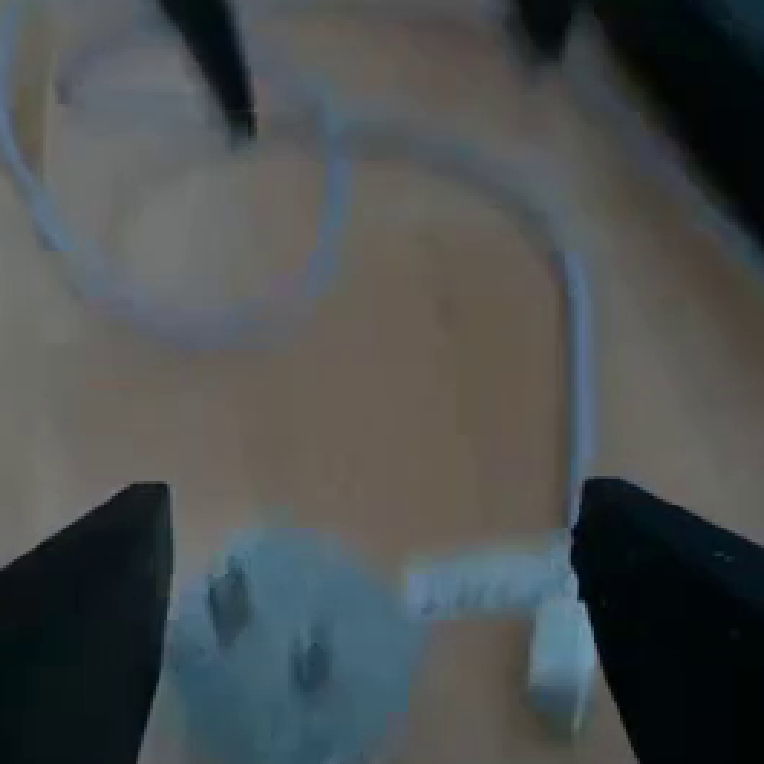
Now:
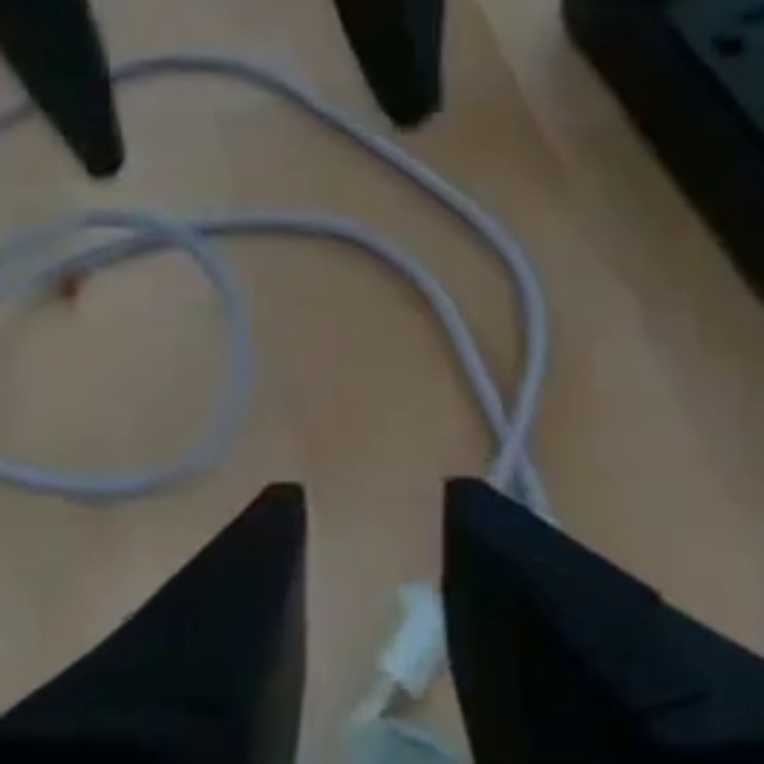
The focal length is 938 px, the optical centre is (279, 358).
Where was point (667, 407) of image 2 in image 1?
[635, 316]
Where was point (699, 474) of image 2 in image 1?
[662, 380]
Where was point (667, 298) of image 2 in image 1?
[646, 217]
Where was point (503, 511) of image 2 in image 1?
on the gripper
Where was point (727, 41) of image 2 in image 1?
out of view
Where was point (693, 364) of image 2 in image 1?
[667, 279]
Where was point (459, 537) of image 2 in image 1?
on the gripper
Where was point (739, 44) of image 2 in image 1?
out of view
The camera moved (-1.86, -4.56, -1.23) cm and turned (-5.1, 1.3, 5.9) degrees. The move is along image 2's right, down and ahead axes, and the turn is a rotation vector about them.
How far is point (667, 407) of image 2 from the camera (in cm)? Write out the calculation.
Match in image 1: (635, 316)
Lens distortion: small
Without the rotation = (635, 316) rotated by (5.1, -1.3, -5.9) degrees = (604, 197)
Shift in y = 197 - 407 = -210 px
Pixels from centre = 197 - 358 = -161 px
Depth = (focal length · move down - pixels from centre · move ahead) / shift = (938 · (-4.56) - (-161) · (-1.23)) / (-210) = (-4277.28 - 198.03) / (-210) = -4475.31 / (-210) = 21.3 cm
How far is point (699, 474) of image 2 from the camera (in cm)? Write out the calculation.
Match in image 1: (662, 380)
Lens distortion: small
Without the rotation = (662, 380) rotated by (5.1, -1.3, -5.9) degrees = (635, 258)
Shift in y = 258 - 474 = -216 px
Pixels from centre = 258 - 358 = -100 px
Depth = (focal length · move down - pixels from centre · move ahead) / shift = (938 · (-4.56) - (-100) · (-1.23)) / (-216) = (-4277.28 - 123) / (-216) = -4400.28 / (-216) = 20.4 cm
